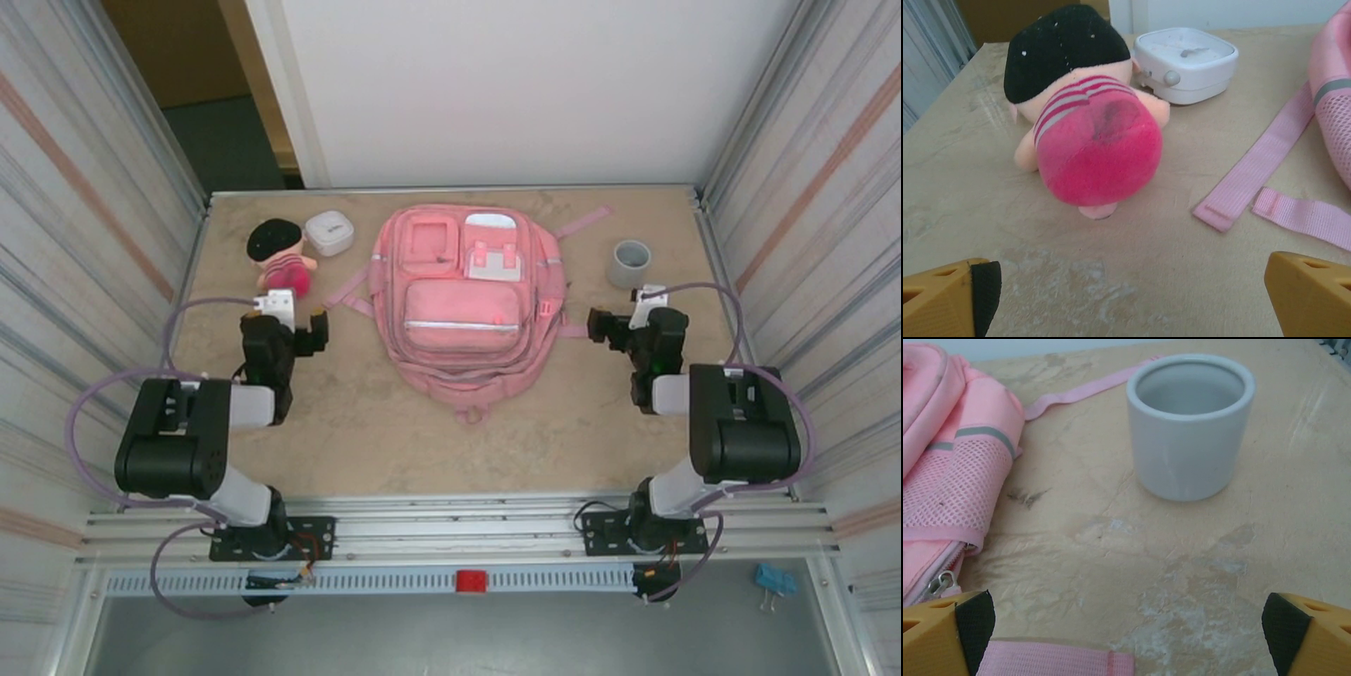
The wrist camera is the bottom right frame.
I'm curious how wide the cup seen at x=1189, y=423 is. 7.0 cm.
